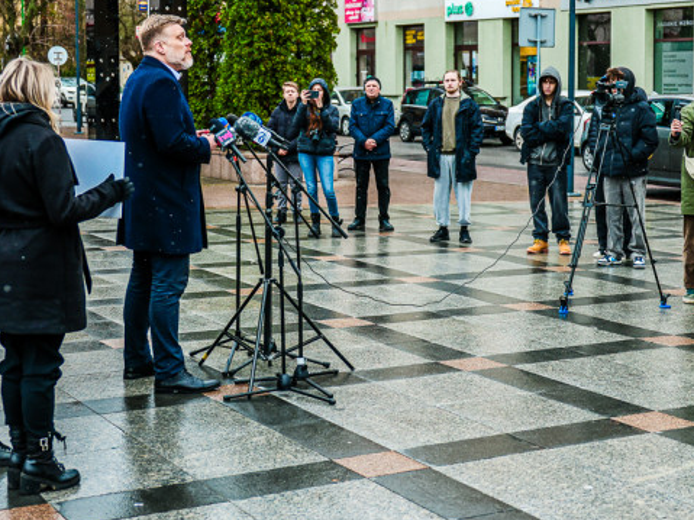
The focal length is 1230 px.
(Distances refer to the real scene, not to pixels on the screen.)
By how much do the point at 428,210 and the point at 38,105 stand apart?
41.6 feet

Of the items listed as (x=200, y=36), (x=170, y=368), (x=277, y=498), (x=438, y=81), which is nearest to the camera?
(x=277, y=498)

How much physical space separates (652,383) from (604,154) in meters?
4.53

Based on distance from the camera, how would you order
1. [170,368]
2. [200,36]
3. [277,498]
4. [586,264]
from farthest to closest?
[200,36] → [586,264] → [170,368] → [277,498]

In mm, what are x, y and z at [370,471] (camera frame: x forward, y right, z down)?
(5475, 105, 927)

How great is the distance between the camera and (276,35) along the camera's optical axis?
22508 millimetres

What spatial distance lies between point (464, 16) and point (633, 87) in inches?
993

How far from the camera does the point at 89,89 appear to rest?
35.7 m

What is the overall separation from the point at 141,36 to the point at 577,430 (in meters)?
3.13

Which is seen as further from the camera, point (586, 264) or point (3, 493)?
point (586, 264)

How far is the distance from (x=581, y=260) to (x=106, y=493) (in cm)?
802

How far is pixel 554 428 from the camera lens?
617 cm

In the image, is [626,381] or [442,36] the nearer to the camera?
[626,381]

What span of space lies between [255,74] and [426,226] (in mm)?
8174

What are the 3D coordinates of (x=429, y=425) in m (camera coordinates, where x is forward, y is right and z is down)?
(6.23, 0.42, 0.83)

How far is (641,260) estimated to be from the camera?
473 inches

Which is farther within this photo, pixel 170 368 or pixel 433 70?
pixel 433 70

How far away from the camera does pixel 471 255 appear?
12.6m

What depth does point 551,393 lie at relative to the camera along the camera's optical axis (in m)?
6.87

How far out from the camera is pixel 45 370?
523cm

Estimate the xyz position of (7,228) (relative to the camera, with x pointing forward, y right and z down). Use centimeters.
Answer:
(515, -141, -14)

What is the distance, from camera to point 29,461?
17.2ft

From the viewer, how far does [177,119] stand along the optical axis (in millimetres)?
6565
